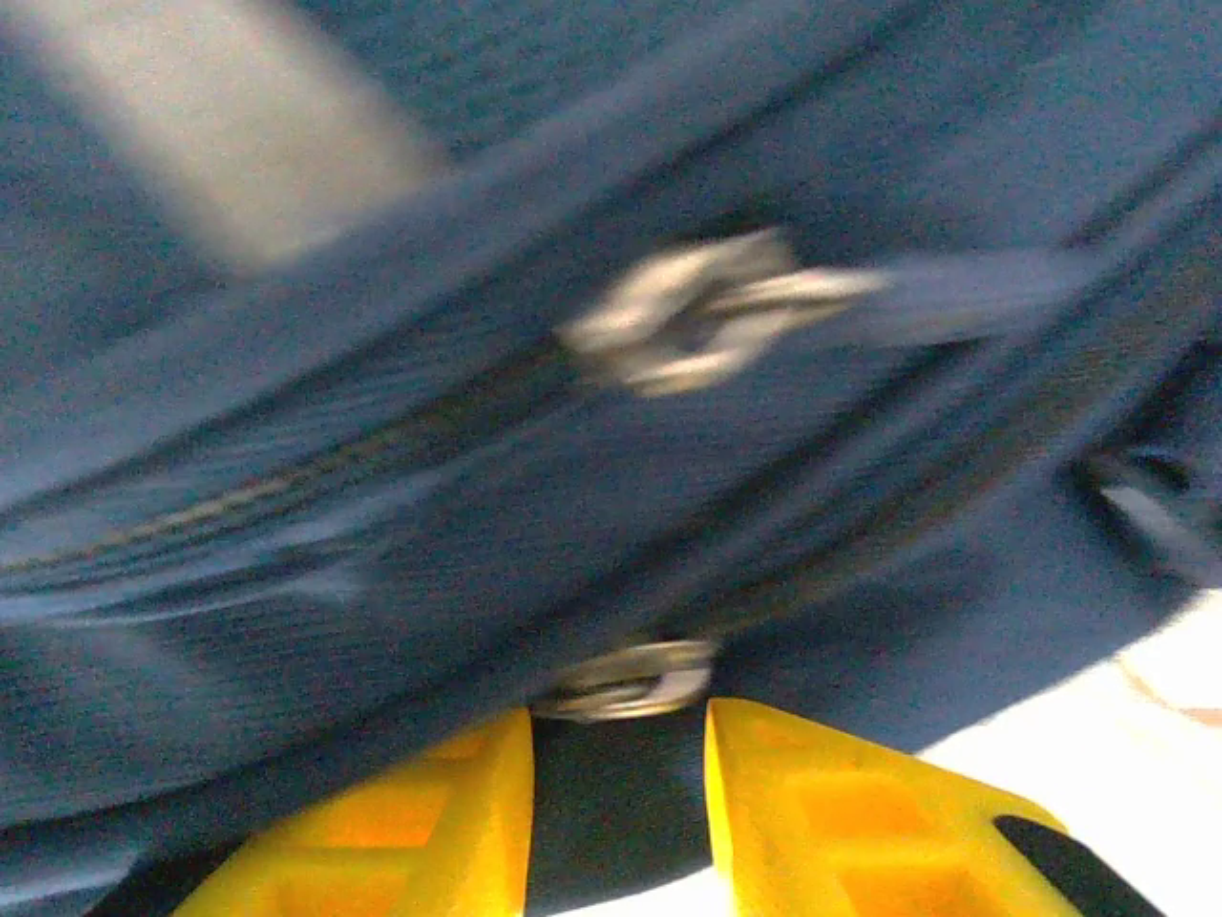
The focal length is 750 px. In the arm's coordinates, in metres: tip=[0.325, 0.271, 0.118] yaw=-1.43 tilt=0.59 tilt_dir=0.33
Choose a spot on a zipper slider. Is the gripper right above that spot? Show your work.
Zipper slider: pixel (621, 679)
Where the gripper would land: (623, 741)
Gap right in the image ≈ 0.000 m
Gap up in the image ≈ 0.009 m
Image right, in the arm's axes = (cos(yaw), sin(yaw)) = (cos(-1.43), sin(-1.43)) = (0.140, -0.990)
Image up, in the arm's axes = (-sin(yaw), cos(yaw)) = (0.990, 0.140)
Move = gap right × image right + gap up × image up = 0.000 × (0.140, -0.990) + 0.009 × (0.990, 0.140) = (0.009, 0.001) m
Target = tip + move = (0.325, 0.271) + (0.009, 0.001) = (0.334, 0.272) m
Length of the move = √(0.009² + 0.001²) = 0.009 m
Lined up (within 0.02 m)? 0.009 < 0.02, so yes
